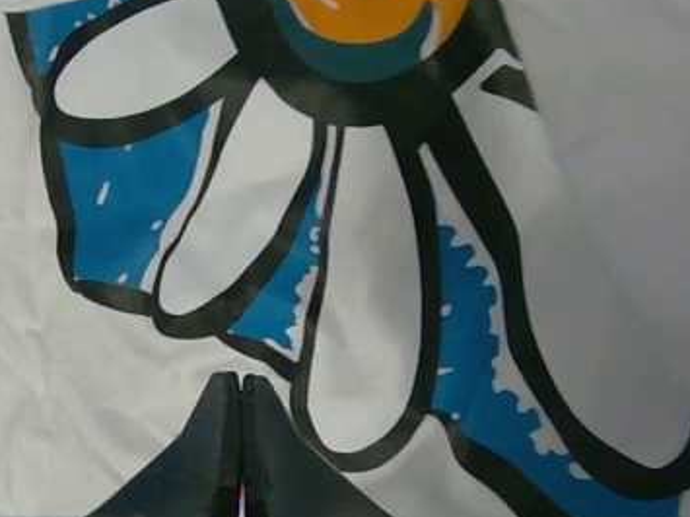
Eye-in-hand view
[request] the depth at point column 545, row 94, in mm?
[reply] From where the picture was taken, point column 545, row 94 is about 151 mm away.
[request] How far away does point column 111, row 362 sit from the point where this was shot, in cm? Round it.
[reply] From where the picture was taken, point column 111, row 362 is about 23 cm away.
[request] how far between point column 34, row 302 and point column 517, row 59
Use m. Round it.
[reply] The 3D distance between point column 34, row 302 and point column 517, row 59 comes to 0.17 m.
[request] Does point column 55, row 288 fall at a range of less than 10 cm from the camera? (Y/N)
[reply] N
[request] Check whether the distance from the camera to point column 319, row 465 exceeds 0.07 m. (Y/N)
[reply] Y
